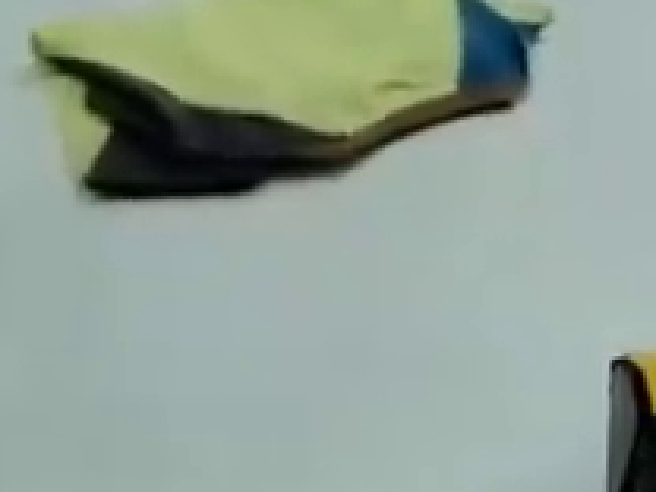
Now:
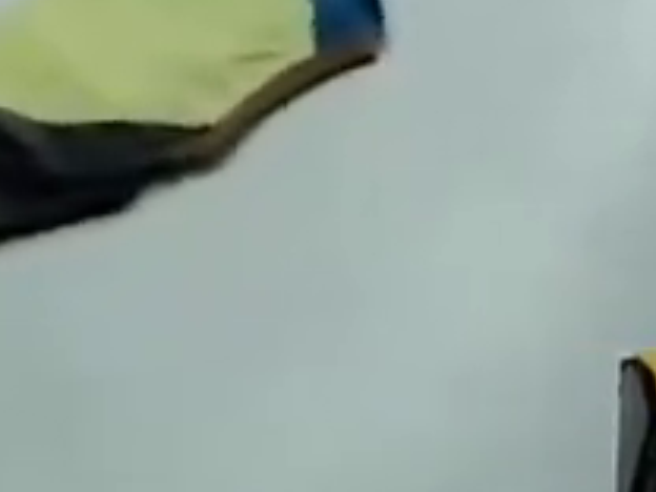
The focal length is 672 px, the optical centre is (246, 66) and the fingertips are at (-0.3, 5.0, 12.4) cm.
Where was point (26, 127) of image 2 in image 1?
[172, 104]
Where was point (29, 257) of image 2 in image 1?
[152, 219]
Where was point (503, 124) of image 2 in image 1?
[620, 188]
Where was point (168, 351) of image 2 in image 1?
[257, 324]
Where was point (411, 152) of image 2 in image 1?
[527, 196]
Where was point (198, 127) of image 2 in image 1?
[334, 135]
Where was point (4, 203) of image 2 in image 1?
[139, 165]
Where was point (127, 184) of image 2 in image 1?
[257, 171]
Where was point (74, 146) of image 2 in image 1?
[213, 129]
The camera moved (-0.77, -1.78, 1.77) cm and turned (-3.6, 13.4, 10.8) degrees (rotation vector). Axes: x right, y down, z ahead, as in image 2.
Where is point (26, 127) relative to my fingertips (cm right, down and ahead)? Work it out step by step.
Same point in image 1: (172, 104)
Lens distortion: too large to triangulate
Depth ≈ 34.7 cm
Right of the camera ≈ -11.8 cm
Down from the camera ≈ 3.3 cm
Offset = (right, down, depth) - fingertips = (-11.8, 3.3, 34.7) - (-0.3, 5.0, 12.4) = (-11.5, -1.7, 22.3) cm
Between the fingers? no
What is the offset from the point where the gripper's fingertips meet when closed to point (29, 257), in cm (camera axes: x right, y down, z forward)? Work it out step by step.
Same point in image 1: (152, 219)
Lens distortion: too large to triangulate
Depth ≈ 28.4 cm
Right of the camera ≈ -9.8 cm
Down from the camera ≈ 8.6 cm
Offset = (right, down, depth) - fingertips = (-9.8, 8.6, 28.4) - (-0.3, 5.0, 12.4) = (-9.5, 3.6, 16.0) cm
Between the fingers? no
